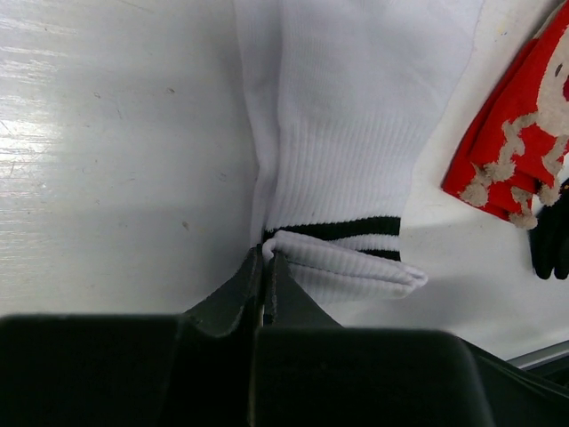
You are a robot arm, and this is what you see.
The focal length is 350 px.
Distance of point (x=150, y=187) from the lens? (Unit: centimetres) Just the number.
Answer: 12.6
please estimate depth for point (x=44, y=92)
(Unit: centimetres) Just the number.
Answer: 10.1
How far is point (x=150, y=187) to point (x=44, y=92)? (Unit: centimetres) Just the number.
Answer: 4.2
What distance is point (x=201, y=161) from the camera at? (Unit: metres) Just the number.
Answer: 0.129
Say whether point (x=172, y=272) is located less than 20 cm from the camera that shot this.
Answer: yes
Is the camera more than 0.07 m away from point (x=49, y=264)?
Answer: yes
